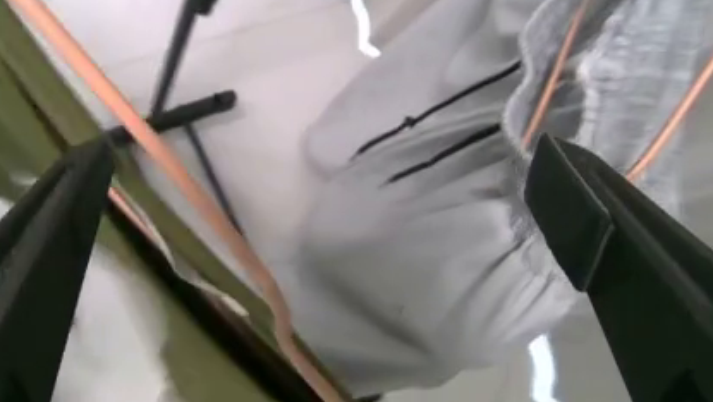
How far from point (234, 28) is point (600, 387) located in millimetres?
1188

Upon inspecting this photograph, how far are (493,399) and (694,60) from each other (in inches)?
48.86

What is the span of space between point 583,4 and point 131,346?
98.8cm

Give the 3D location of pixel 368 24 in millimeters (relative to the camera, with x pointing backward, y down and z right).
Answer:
(-1484, -470, 29)

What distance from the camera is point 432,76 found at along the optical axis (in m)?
0.59

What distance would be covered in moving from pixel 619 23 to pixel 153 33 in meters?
1.10

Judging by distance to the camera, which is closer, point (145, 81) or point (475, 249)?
point (475, 249)

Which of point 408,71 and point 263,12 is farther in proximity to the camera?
point 263,12

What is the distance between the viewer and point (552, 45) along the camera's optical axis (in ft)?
1.20

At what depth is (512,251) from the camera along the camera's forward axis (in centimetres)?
32.3

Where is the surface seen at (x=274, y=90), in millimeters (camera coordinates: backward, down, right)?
(-1346, -271, -204)

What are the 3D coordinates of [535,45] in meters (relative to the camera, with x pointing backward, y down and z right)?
(-0.352, -0.095, 0.107)

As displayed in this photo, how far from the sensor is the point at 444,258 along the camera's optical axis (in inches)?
14.00

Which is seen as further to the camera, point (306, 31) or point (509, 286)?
point (306, 31)

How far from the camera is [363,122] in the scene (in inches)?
27.03

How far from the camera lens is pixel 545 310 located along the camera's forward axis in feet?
1.01

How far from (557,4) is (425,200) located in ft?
0.50

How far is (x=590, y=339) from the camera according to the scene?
1.32 metres

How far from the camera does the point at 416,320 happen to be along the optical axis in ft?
1.21

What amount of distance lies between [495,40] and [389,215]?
0.17 meters

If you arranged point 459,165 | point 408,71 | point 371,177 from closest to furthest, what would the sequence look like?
1. point 459,165
2. point 371,177
3. point 408,71

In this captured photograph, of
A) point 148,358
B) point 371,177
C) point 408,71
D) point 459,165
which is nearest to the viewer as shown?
point 459,165

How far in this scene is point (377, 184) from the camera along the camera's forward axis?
1.583ft
